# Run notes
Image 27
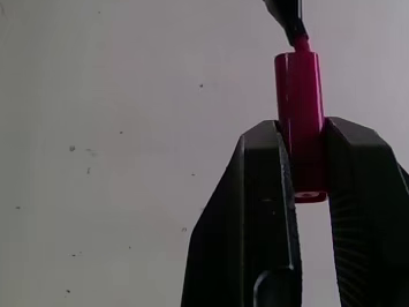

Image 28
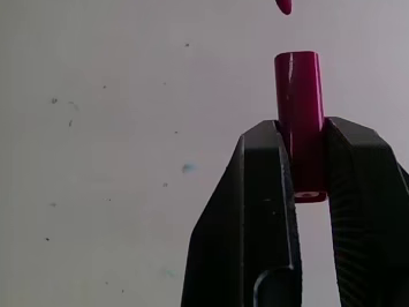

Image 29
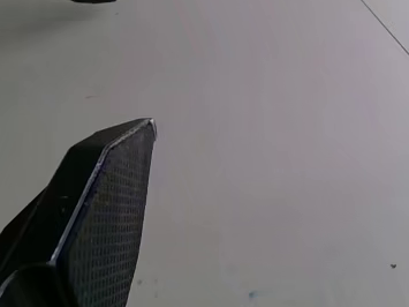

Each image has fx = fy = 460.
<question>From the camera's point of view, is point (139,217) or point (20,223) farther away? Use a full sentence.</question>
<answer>Looking at point (20,223) and point (139,217), the one further back is point (139,217).</answer>
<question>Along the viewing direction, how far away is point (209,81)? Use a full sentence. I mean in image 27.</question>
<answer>Measured from the camera, point (209,81) is 0.197m away.</answer>
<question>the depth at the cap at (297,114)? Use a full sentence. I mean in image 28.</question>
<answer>From the lens, the cap at (297,114) is about 0.097m away.</answer>
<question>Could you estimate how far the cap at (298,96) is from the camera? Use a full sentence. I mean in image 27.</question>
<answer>The cap at (298,96) has a depth from the camera of 0.098m.</answer>
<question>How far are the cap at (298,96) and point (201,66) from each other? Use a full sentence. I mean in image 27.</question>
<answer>The actual distance between the cap at (298,96) and point (201,66) is close to 0.106m.</answer>
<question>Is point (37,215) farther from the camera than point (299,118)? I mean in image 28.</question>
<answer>Yep</answer>
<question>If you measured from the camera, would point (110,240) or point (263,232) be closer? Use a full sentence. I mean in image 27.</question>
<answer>Of point (110,240) and point (263,232), the one in front from the camera's view is point (263,232).</answer>
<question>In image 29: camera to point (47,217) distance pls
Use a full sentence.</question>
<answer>The estimated depth of point (47,217) from the camera is 0.066m.</answer>
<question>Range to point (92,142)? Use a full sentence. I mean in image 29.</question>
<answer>The distance from the camera to point (92,142) is 0.083m.</answer>
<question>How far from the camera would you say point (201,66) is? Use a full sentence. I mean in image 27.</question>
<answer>The z-distance from the camera to point (201,66) is 0.199m.</answer>
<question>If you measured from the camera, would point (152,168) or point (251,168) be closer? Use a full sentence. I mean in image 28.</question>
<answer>Out of point (152,168) and point (251,168), closest to the camera is point (251,168).</answer>
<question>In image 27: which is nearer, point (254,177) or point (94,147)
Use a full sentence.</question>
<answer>In the comparison between point (254,177) and point (94,147), the closer to the camera is point (254,177).</answer>
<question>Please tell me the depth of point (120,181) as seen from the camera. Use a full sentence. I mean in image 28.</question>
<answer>As far as I can tell, point (120,181) is 0.166m from the camera.</answer>
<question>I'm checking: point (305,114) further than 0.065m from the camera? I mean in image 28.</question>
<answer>Yep</answer>
